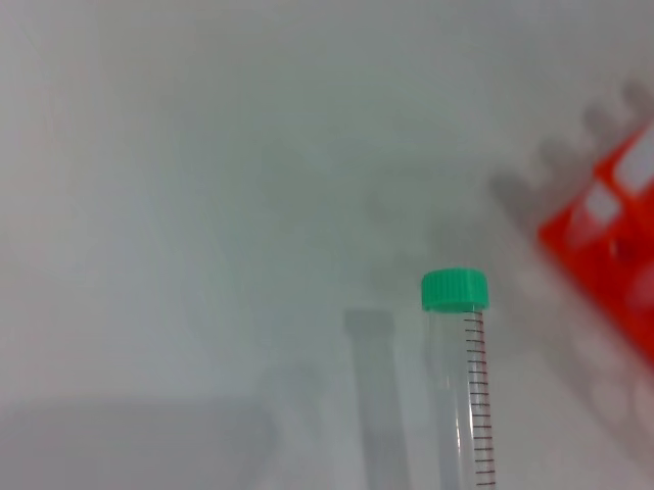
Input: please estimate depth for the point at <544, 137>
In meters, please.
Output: 0.329m.
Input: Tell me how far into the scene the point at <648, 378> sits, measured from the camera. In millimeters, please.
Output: 272mm.
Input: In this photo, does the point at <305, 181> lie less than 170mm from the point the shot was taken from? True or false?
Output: False.
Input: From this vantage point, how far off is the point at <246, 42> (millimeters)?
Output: 320mm.
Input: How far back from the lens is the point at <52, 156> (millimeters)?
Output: 268mm.
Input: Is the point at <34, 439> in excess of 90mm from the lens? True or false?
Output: True.
